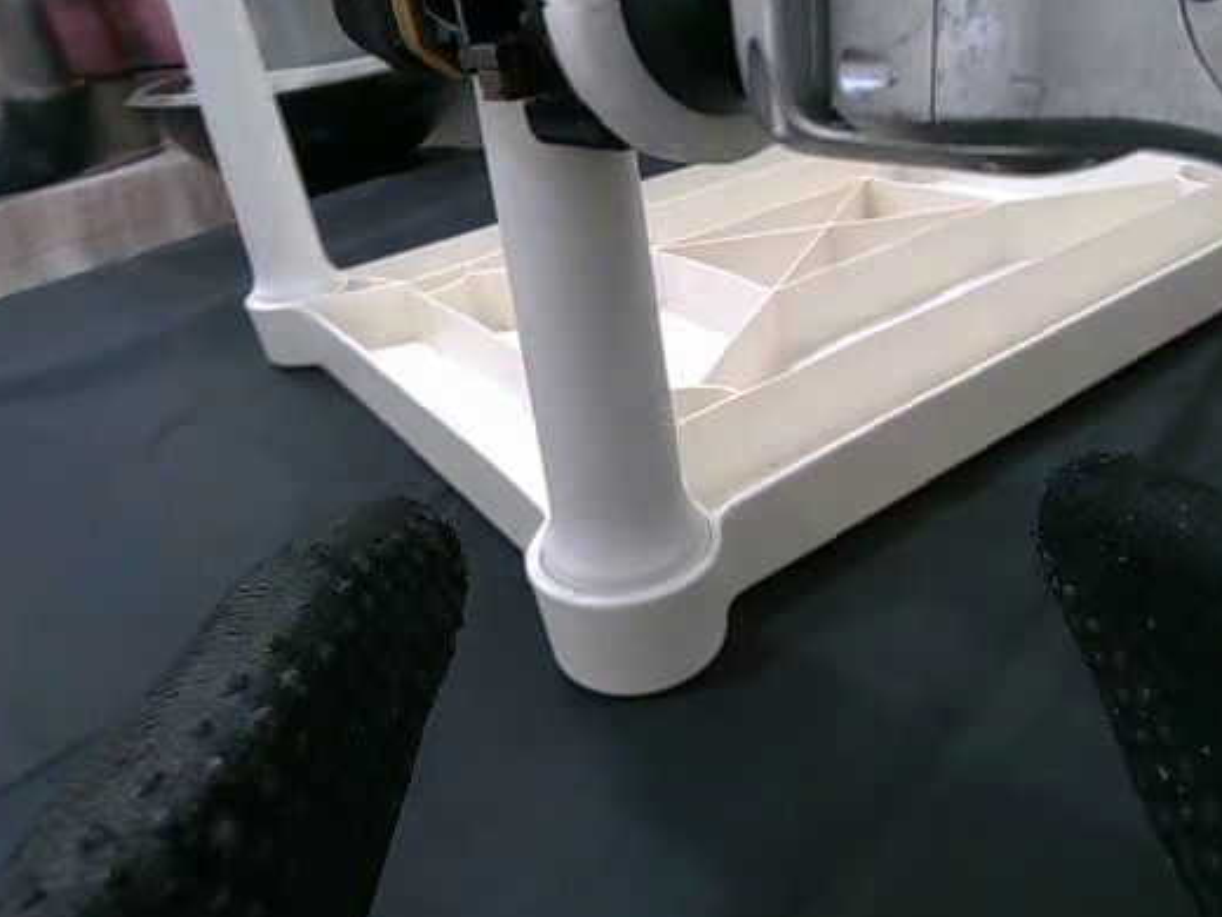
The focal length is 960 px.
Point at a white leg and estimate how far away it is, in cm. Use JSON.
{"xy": [292, 269], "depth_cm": 48.3}
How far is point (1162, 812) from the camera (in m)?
0.08
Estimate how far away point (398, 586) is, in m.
0.09
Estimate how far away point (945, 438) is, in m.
0.32
